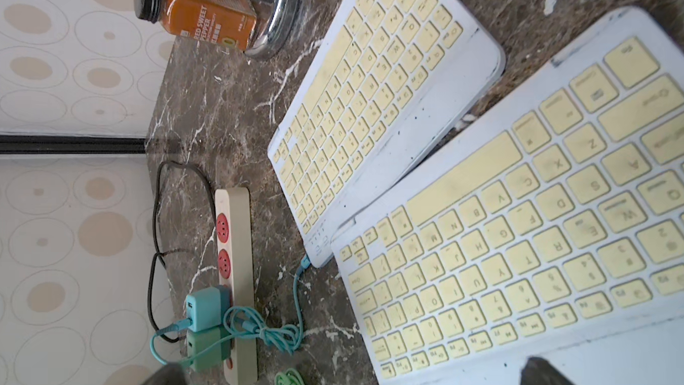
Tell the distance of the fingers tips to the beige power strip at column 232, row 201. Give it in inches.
Around 14.8 in to the beige power strip at column 232, row 201.
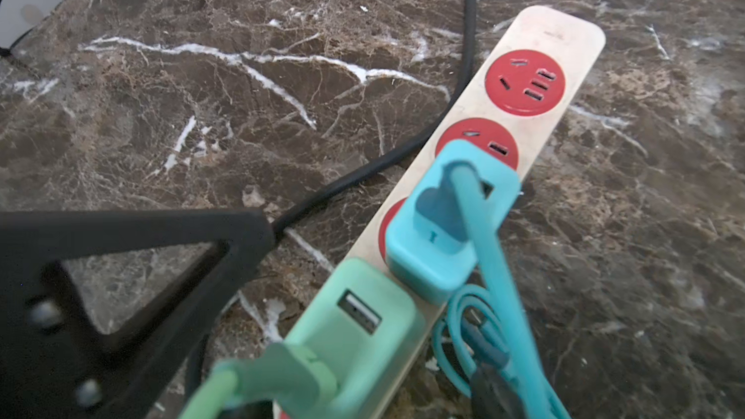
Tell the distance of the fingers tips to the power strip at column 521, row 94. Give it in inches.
Around 5.3 in to the power strip at column 521, row 94.
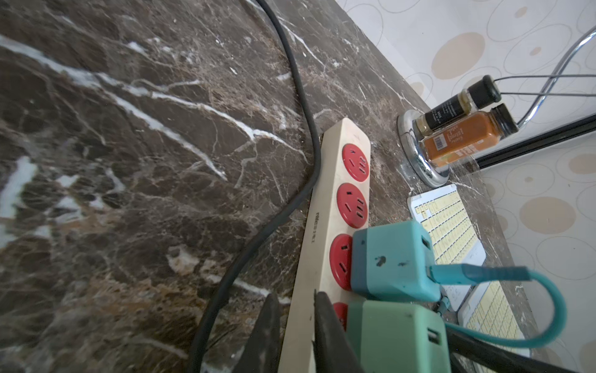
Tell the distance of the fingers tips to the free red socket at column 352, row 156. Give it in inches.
Around 5.5 in to the free red socket at column 352, row 156.
